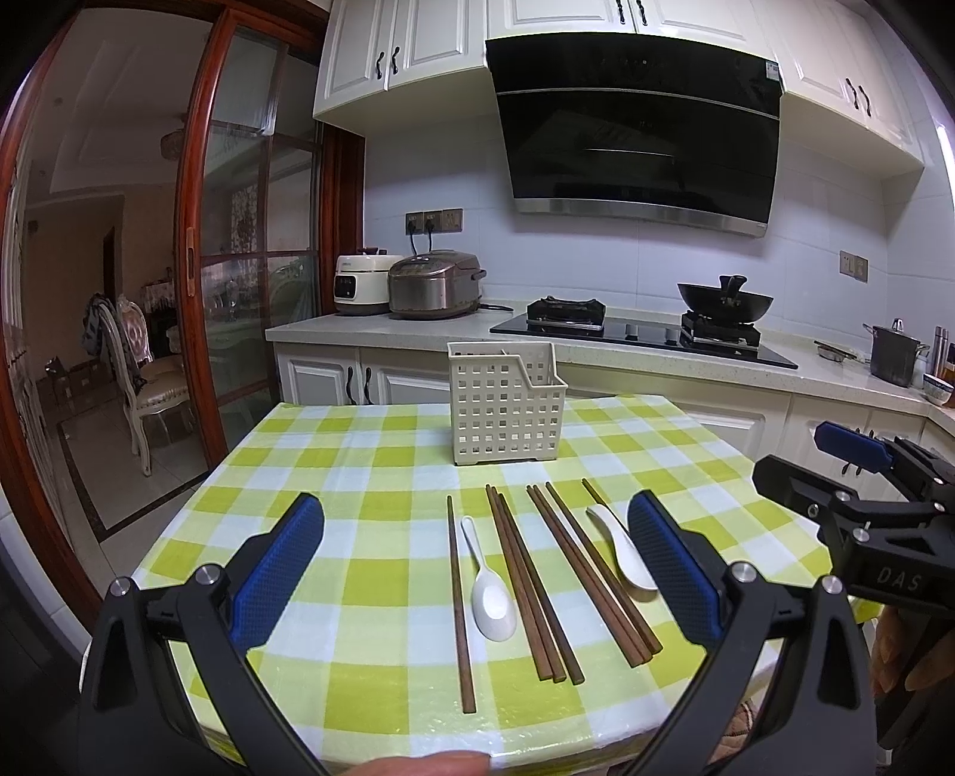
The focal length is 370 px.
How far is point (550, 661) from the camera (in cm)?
20.9
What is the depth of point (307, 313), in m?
1.514
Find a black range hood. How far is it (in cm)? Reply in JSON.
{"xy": [638, 126], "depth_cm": 81.1}
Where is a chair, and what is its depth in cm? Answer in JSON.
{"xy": [162, 394], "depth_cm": 155.6}
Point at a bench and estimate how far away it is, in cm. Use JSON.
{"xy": [335, 471], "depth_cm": 45.6}
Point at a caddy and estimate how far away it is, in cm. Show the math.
Location: (505, 412)
Opposite edges: (450, 404), (564, 401)
Span in the image = √((564 − 450)² + (404 − 401)²) = 114 px
True span ≈ 14.6 cm
Distance from the camera = focal length × true span ÷ span in the image = 370 × 14.6 ÷ 114 = 47.4 cm
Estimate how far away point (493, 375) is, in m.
0.442
